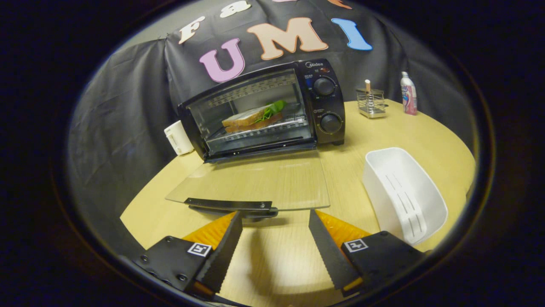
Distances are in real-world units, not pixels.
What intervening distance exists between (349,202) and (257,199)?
5.20 inches

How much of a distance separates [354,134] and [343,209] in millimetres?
223

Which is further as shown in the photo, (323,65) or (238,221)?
(323,65)

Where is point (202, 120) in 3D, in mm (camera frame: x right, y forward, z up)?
(-182, 297, 109)

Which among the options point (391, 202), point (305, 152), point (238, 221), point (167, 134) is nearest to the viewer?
point (391, 202)

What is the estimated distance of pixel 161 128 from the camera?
2.182ft

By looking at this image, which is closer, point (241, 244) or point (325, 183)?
point (241, 244)

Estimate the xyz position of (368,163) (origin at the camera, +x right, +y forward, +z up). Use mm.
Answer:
(109, 138, -6)

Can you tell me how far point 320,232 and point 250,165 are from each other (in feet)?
0.716

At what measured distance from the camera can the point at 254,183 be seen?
0.773 ft

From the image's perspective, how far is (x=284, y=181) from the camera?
0.726ft

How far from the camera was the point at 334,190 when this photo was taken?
0.180 m

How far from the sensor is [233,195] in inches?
8.73

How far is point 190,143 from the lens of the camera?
1.711ft

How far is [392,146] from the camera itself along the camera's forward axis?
0.704 ft

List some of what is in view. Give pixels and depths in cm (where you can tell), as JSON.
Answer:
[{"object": "black toaster oven", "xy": [317, 100], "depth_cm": 20.4}, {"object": "small bottle", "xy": [408, 94]}, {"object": "sandwich", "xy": [252, 118]}, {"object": "small white box", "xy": [179, 137], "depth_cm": 49.2}, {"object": "white plastic tray", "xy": [404, 192]}, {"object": "dark handle", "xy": [232, 206], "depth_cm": 13.7}]

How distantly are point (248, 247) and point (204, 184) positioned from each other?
19.1cm

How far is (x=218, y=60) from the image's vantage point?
553 millimetres
